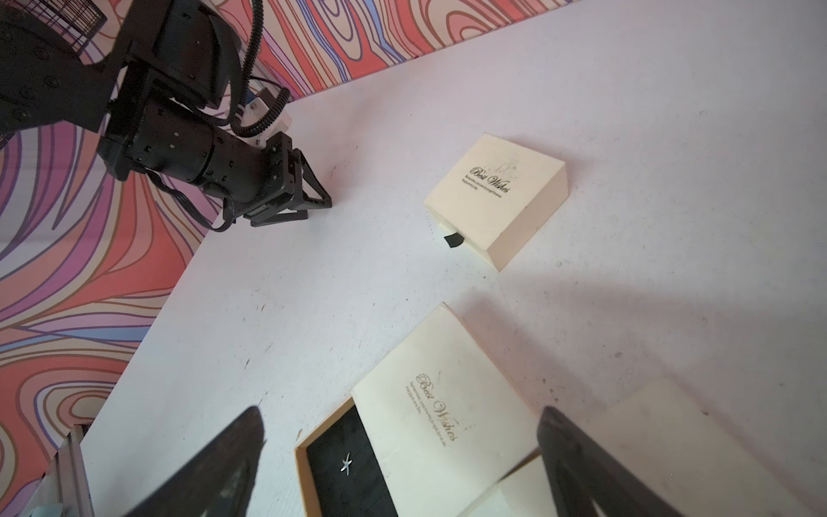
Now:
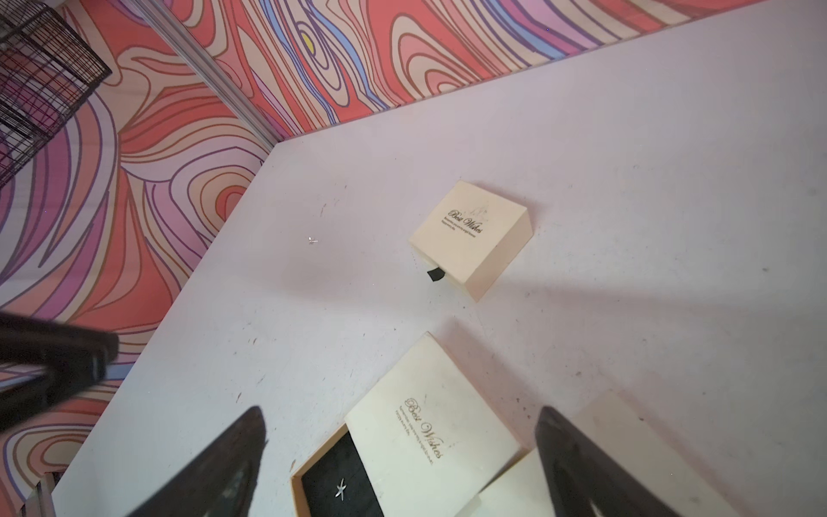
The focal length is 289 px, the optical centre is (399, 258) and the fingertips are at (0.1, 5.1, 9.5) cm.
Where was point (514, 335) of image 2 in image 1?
[542, 309]
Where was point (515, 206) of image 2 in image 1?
[551, 161]
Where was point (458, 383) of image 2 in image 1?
[476, 360]
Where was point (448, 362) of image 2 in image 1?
[466, 336]
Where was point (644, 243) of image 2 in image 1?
[709, 204]
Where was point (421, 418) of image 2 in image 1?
[434, 395]
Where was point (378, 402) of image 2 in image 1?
[387, 376]
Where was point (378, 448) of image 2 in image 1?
[386, 425]
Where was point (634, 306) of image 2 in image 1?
[693, 279]
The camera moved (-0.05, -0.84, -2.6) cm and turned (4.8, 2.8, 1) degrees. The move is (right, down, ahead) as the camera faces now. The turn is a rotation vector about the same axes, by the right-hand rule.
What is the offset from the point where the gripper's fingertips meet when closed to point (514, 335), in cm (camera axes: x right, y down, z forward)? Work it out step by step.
In image 1: (542, 309)
Lens distortion: small
Without the rotation = (542, 309) rotated by (-4.8, -2.8, -1) degrees = (528, 331)
Parallax in x = 528 - 514 = 14 px
Pixels from centre = 528 - 399 = 129 px
Depth = (focal length * move right - pixels from centre * move ahead) / parallax = (289 * (-0.05) - 129 * (-2.6)) / 14 = (-14.45 - (-335.4)) / 14 = 320.95 / 14 = 22.9 cm
Right of the camera ~ 9.1 cm
Down from the camera ~ 5.7 cm
Offset = (right, down, depth) - fingertips = (9.1, 5.7, 22.9) - (0.1, 5.1, 9.5) = (9.0, 0.6, 13.4) cm
Between the fingers? no
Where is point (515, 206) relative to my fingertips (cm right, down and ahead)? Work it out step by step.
In image 1: (551, 161)
Lens distortion: small, but non-square pixels can throw off triangulation
Estimated depth ~ 24.6 cm
Right of the camera ~ 9.9 cm
Down from the camera ~ -4.1 cm
Offset = (right, down, depth) - fingertips = (9.9, -4.1, 24.6) - (0.1, 5.1, 9.5) = (9.8, -9.2, 15.1) cm
Between the fingers? no
